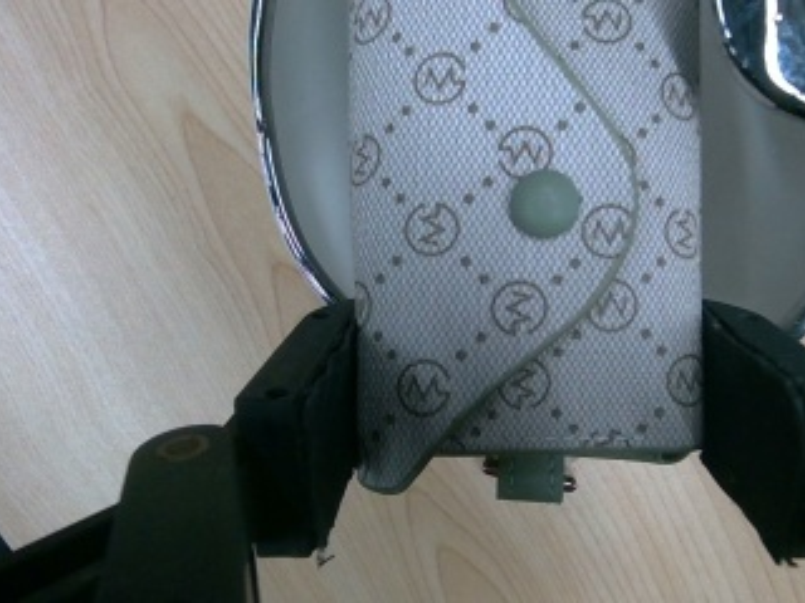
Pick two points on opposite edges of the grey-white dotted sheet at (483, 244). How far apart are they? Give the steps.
Physical size ≈ 5.3 cm
Edge pixels: (357, 246), (699, 241)
Apparent size = sqrt((699 - 357)^2 + (246 - 241)^2) = 342 px
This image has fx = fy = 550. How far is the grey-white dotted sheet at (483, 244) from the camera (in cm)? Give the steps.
Depth = focal length * physical size / apparent size = 550 * 5.3 / 342 = 8.5 cm
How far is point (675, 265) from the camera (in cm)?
8.5
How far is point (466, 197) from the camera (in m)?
0.08
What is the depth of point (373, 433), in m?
0.09
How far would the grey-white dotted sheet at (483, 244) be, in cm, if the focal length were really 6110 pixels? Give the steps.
Depth = focal length * physical size / apparent size = 6110 * 5.3 / 342 = 94.7 cm
